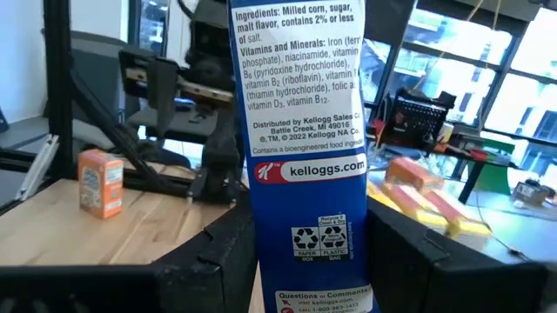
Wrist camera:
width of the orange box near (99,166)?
About 0.085 m
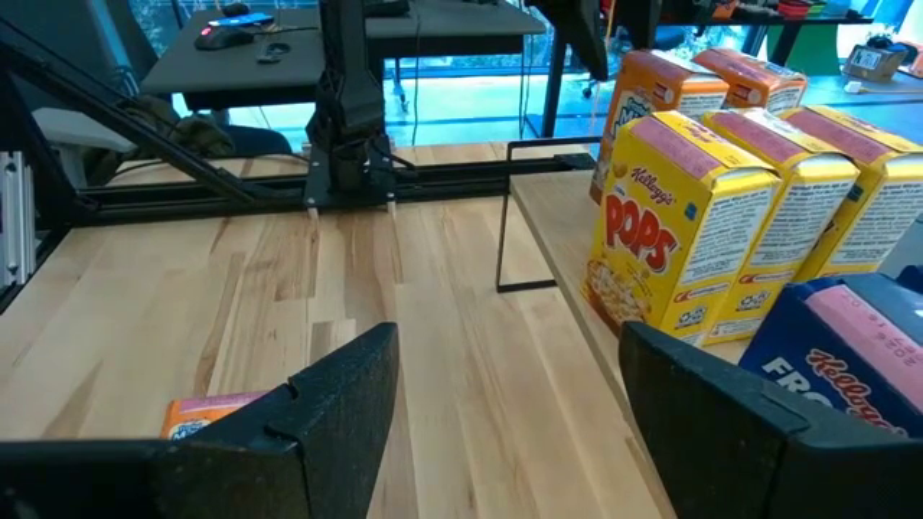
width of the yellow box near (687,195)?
About 0.079 m
